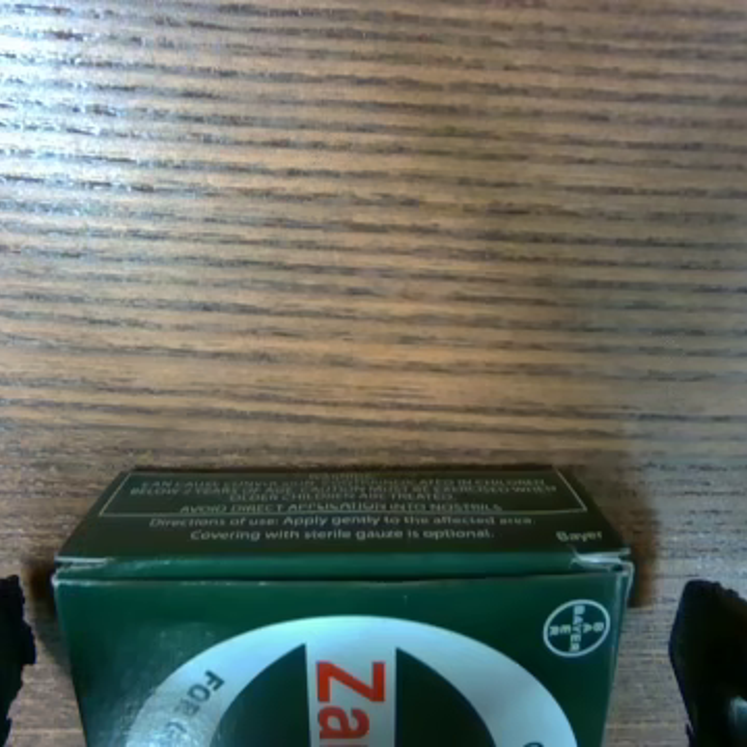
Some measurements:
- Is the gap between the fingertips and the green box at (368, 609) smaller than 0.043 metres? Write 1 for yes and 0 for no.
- 1
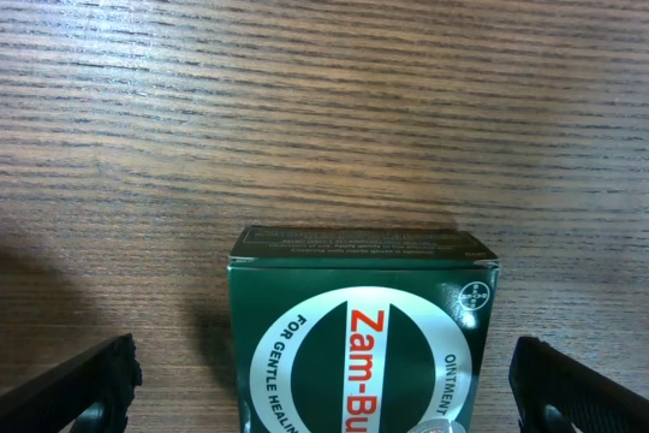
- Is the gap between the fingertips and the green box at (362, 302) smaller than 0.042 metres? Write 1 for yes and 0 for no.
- 1
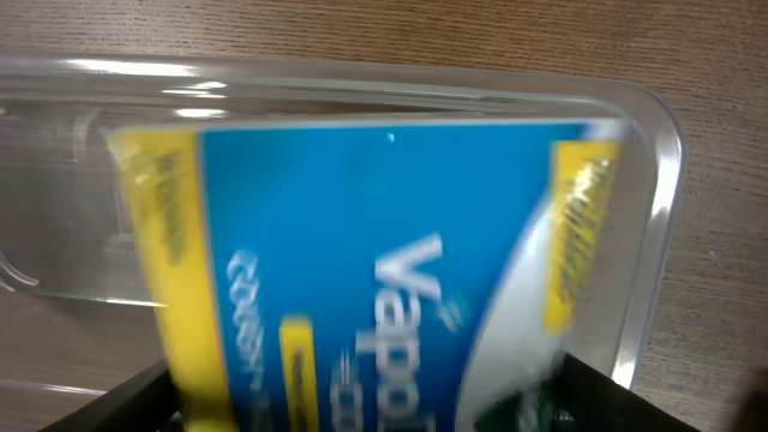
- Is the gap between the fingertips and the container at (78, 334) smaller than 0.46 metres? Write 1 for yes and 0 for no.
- 1
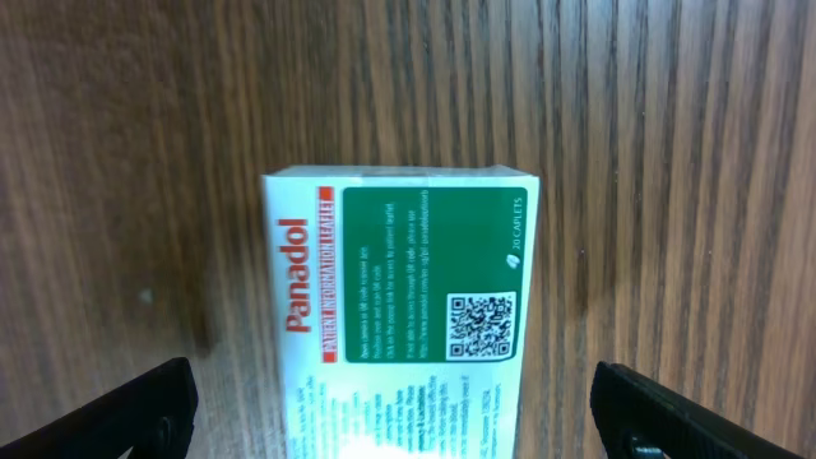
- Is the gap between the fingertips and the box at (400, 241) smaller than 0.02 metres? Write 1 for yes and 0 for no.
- 0
